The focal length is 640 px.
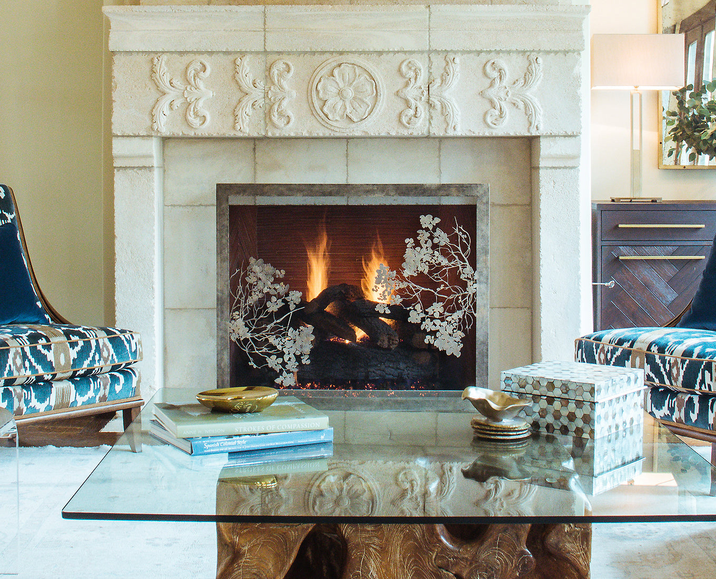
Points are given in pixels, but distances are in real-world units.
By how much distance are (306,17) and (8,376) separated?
5.63 ft

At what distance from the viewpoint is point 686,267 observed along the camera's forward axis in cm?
289

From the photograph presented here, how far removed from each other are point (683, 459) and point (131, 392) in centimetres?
182

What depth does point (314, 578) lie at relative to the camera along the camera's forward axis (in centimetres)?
107

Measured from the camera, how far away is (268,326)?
8.87 feet

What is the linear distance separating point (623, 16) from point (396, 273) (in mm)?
2066

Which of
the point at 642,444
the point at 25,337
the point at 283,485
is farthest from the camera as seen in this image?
the point at 25,337

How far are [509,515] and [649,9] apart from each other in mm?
3579

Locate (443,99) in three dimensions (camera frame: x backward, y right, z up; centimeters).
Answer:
(-257, 34, 77)

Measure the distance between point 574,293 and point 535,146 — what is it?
2.08ft

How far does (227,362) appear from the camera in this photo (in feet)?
8.75

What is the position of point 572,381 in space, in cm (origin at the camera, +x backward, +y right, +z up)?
(-110, 37, -16)

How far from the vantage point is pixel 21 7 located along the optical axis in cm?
312

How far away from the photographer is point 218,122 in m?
2.58

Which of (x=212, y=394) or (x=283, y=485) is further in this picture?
(x=212, y=394)

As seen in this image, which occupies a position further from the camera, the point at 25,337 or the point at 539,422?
the point at 25,337

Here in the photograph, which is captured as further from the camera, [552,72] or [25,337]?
[552,72]

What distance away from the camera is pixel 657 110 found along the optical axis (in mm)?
3504

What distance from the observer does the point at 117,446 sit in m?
1.04

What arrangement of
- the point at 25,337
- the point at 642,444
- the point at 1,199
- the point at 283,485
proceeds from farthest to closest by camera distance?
the point at 1,199
the point at 25,337
the point at 642,444
the point at 283,485

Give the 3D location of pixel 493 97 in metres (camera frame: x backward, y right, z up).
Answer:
(-2.57, 0.55, 0.78)

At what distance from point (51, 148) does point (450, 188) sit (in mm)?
1977

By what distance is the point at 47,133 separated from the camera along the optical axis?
3131 millimetres
